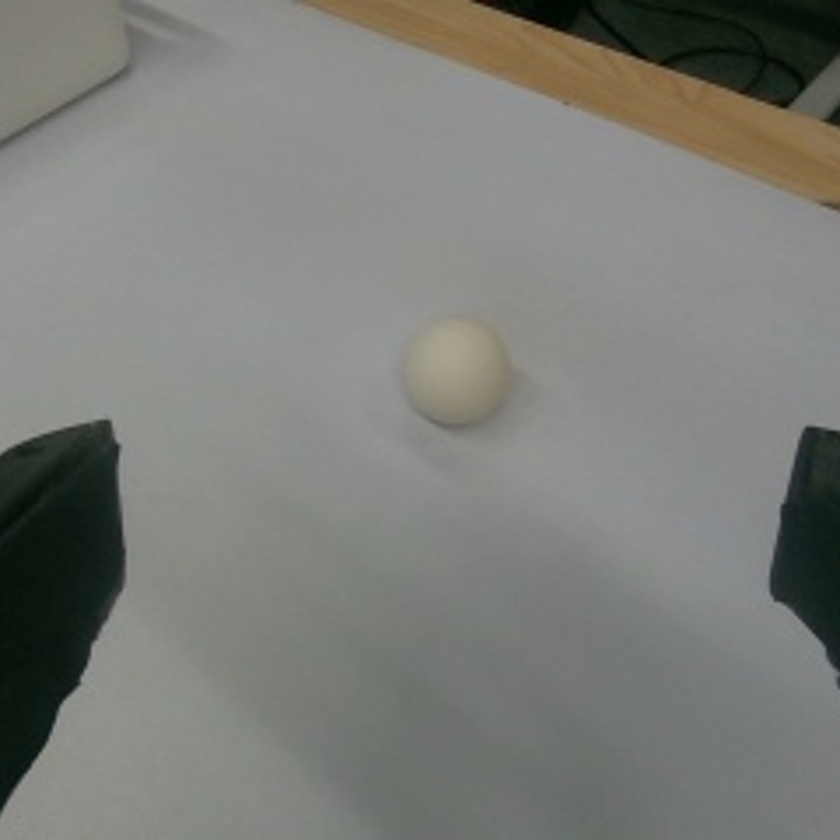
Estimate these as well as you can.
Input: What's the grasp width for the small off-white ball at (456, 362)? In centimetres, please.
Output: 3.7 centimetres
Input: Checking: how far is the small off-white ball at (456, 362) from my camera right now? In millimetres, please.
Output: 264 millimetres
